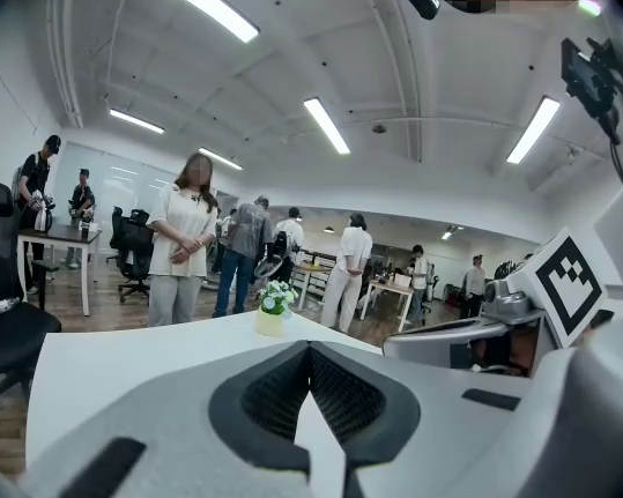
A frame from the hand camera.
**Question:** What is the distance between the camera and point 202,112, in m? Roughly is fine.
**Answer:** 3.11

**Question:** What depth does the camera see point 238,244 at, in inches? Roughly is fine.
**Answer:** 75

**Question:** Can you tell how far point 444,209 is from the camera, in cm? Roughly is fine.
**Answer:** 289

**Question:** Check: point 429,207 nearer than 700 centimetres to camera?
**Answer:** yes

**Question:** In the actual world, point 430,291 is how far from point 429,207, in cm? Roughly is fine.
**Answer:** 170

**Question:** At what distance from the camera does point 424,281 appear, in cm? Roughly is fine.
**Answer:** 306

